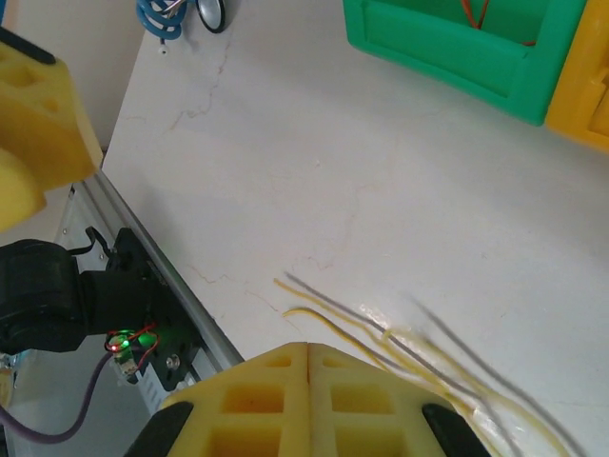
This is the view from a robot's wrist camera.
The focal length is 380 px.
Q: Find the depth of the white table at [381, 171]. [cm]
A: That's 23 cm.
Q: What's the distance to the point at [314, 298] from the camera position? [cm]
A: It's 26 cm away.
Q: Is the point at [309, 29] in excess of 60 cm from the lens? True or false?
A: false
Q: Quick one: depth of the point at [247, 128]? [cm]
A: Approximately 32 cm.
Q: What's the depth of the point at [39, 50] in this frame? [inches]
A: Depth: 5 in.
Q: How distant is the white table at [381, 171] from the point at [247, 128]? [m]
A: Just about 0.14 m.
